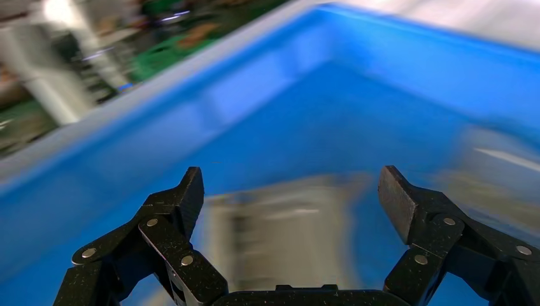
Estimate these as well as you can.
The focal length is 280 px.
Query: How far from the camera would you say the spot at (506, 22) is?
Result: 460 mm
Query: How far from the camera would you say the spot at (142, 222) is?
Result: 108 mm
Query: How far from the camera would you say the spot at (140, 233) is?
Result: 109 mm
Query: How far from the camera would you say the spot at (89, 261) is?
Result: 90 mm
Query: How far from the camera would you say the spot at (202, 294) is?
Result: 76 mm
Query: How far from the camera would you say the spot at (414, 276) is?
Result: 78 mm
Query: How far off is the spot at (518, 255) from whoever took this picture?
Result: 89 mm
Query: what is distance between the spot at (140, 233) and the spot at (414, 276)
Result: 97 mm
